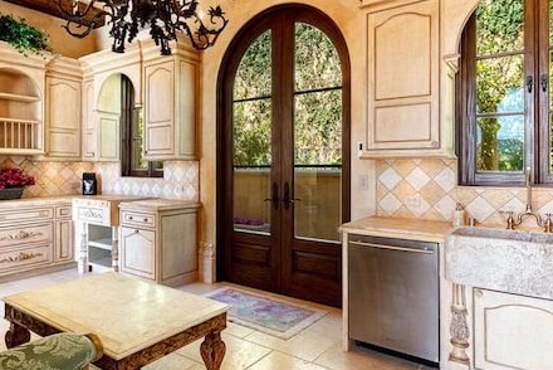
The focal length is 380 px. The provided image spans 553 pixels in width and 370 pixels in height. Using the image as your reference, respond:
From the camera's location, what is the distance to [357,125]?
329cm

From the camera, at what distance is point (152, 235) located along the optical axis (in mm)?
3944

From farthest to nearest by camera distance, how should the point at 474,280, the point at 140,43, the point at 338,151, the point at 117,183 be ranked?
the point at 117,183
the point at 140,43
the point at 338,151
the point at 474,280

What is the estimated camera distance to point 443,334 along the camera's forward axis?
2.40 meters

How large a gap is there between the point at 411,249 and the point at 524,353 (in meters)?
0.77

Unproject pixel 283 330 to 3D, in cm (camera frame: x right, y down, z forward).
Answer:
(5, 115, 309)

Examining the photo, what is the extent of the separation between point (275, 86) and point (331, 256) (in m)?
1.77

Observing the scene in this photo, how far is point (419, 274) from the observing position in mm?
2444

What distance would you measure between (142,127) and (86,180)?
4.08ft

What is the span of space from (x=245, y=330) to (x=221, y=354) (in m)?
0.90

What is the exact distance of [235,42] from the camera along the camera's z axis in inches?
162

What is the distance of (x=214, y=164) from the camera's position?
4.21 metres

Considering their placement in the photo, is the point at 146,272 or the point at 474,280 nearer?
the point at 474,280

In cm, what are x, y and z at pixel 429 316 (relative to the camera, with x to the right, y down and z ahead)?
(95, 81, 244)

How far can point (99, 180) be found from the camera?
540 centimetres

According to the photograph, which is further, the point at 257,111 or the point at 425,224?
the point at 257,111

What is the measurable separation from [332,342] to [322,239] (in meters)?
1.00

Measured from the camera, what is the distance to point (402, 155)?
2.75 m

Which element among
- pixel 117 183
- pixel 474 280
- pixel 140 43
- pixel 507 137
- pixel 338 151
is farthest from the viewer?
pixel 117 183

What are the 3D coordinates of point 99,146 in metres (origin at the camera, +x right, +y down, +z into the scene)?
(-2.37, -0.52, 4.98)

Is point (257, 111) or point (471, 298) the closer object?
point (471, 298)

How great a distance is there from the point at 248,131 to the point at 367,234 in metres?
1.97

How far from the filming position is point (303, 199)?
3.74 meters
